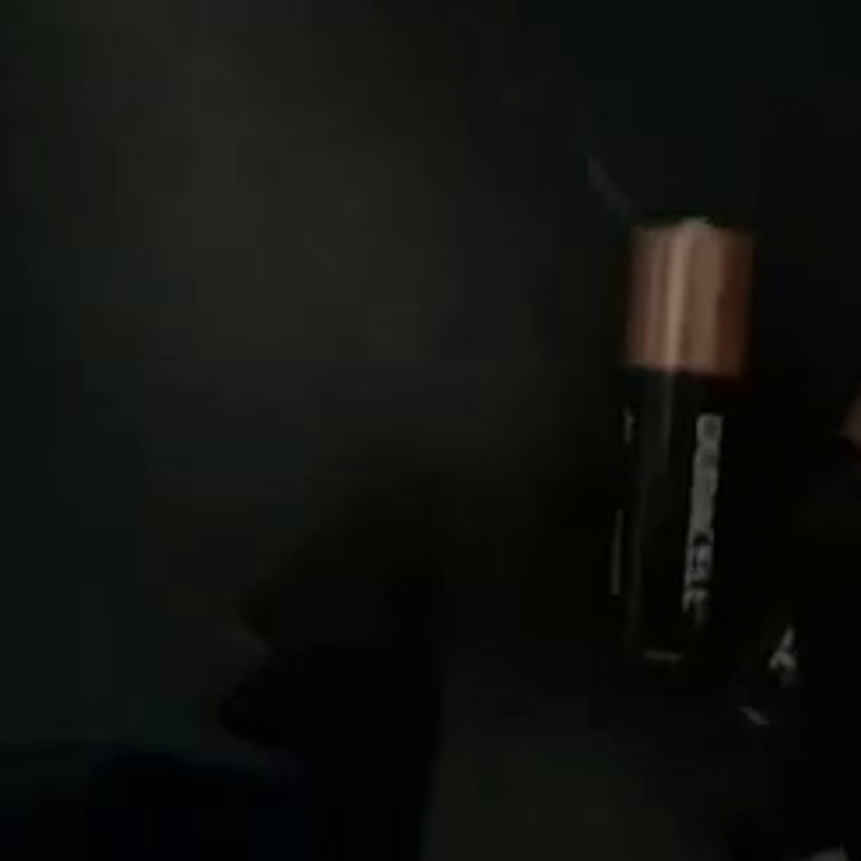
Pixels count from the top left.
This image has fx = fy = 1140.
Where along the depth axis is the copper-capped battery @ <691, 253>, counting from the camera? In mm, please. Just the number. 131
